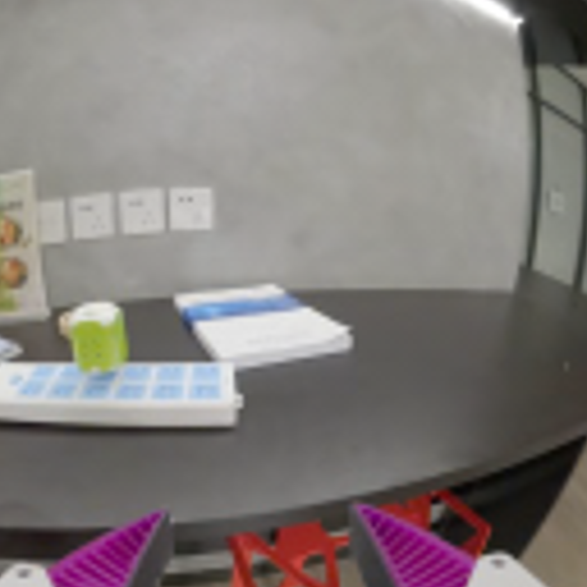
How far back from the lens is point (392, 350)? About 63 cm.
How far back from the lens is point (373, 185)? About 90 cm.
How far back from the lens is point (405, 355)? About 62 cm.
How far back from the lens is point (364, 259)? About 95 cm.
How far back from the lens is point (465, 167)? About 97 cm.
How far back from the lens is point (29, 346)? About 58 cm.
